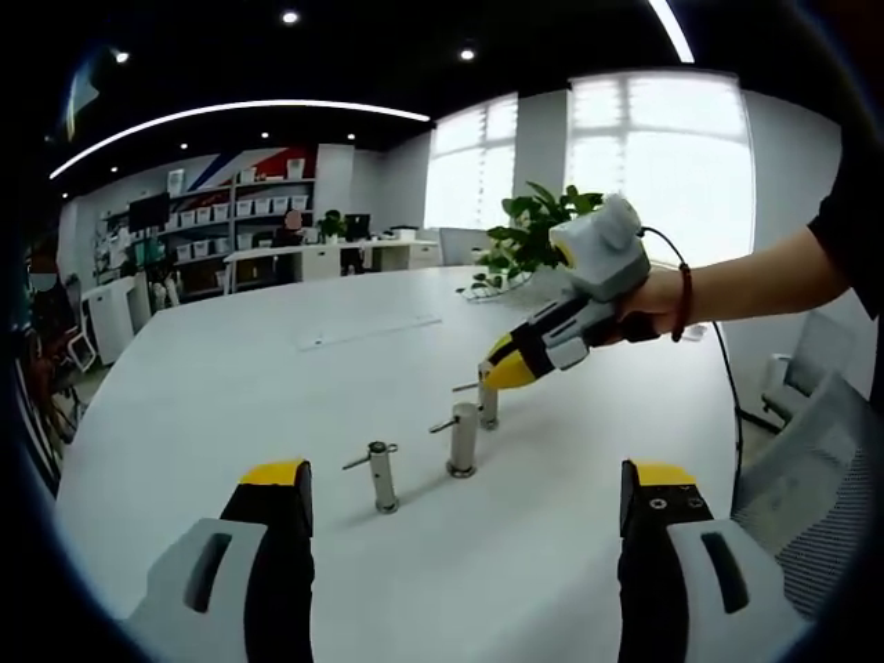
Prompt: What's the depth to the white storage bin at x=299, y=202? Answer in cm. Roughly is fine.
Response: 429 cm.

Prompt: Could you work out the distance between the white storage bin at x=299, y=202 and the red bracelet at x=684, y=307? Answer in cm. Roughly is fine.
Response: 566 cm.

